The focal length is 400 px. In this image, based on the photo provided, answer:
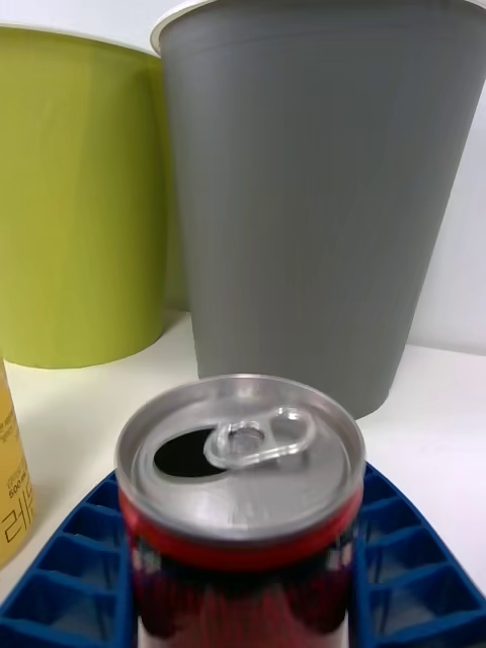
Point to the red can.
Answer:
(241, 476)

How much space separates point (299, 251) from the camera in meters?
0.211

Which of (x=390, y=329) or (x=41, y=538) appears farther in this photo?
(x=390, y=329)

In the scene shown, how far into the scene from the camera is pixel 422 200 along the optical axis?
0.209 metres

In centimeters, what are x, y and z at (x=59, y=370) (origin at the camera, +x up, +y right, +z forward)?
(-3.7, -14.8, 32.1)

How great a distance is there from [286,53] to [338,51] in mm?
22

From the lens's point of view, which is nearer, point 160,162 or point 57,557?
point 57,557

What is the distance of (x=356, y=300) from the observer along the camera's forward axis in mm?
224

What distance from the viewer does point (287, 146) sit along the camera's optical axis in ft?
0.616

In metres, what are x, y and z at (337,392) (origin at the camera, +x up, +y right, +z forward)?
(-0.043, 0.061, 0.253)

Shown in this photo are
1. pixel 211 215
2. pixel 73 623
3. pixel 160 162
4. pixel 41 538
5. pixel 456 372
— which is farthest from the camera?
pixel 456 372

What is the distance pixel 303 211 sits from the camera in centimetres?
20.1

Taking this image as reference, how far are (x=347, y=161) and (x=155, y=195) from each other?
0.179m

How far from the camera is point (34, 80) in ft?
0.759

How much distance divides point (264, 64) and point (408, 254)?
123 mm

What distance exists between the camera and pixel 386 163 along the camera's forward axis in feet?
0.624

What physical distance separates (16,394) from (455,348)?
1.257 ft

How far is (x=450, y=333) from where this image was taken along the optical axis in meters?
0.379
